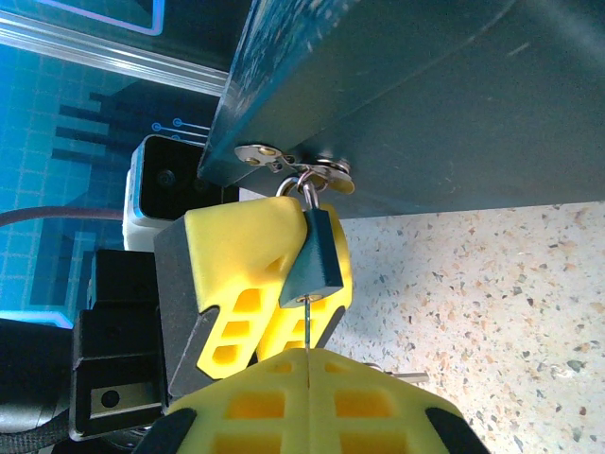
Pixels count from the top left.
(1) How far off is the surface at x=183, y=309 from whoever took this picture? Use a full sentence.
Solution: The surface at x=183, y=309 appears at a camera distance of 0.112 m.
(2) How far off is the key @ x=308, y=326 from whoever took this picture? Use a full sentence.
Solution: The key @ x=308, y=326 appears at a camera distance of 0.115 m.
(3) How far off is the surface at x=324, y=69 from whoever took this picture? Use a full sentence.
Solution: The surface at x=324, y=69 appears at a camera distance of 0.061 m.
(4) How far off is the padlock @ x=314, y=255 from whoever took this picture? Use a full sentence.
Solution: The padlock @ x=314, y=255 appears at a camera distance of 0.103 m.
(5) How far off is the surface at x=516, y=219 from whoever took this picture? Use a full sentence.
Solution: The surface at x=516, y=219 appears at a camera distance of 0.125 m.
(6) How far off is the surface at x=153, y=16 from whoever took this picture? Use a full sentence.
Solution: The surface at x=153, y=16 appears at a camera distance of 0.638 m.
